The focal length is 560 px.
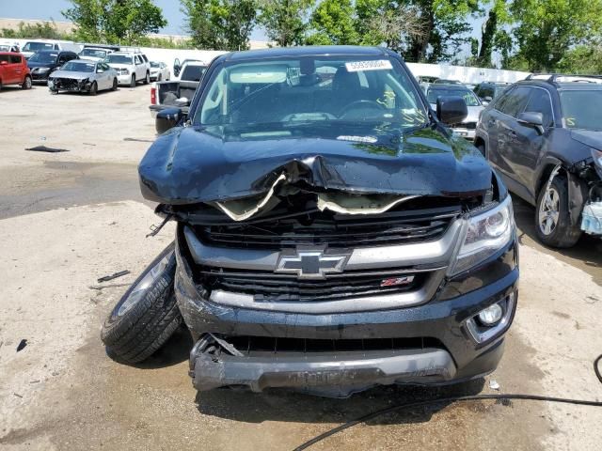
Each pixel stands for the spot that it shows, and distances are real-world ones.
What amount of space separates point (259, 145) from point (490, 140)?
5.83 meters

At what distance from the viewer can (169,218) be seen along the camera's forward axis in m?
2.82

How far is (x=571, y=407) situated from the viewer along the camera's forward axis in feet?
10.4

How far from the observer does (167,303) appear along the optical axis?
10.9 feet

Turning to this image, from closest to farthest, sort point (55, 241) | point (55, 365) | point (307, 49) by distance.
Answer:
point (55, 365) < point (307, 49) < point (55, 241)

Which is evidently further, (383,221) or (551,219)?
(551,219)

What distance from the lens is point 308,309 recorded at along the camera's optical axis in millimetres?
2543

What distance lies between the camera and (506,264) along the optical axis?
8.91ft

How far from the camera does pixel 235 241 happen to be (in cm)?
268

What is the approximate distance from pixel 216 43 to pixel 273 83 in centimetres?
4747

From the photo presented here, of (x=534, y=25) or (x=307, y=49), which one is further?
(x=534, y=25)

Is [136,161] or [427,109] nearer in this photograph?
[427,109]

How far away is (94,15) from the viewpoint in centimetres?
5006

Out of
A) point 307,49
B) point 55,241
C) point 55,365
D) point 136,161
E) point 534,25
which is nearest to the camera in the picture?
point 55,365

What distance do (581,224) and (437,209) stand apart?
3563 mm

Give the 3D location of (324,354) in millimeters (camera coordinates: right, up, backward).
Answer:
(106, -594, -2576)

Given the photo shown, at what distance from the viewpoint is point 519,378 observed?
344 centimetres

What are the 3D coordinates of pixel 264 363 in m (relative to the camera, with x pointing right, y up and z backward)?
(-0.16, -0.63, -2.55)

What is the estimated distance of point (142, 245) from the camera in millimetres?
5777

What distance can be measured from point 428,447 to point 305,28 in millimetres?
44912

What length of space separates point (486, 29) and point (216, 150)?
158ft

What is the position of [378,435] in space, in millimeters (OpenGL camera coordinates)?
(404, -1095, -2922)

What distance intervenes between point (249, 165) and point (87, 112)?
19046 millimetres
